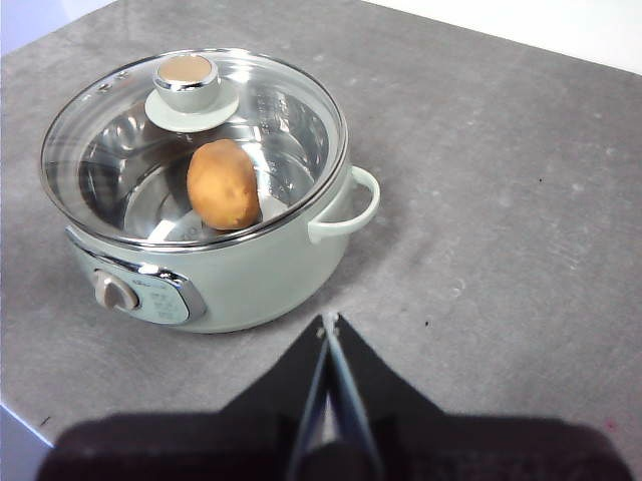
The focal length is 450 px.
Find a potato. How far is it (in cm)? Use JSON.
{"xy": [223, 185], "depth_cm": 38.7}
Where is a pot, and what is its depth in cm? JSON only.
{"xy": [251, 272], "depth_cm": 33.0}
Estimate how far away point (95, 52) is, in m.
0.72
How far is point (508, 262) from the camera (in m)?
0.45
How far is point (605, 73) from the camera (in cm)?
65.5
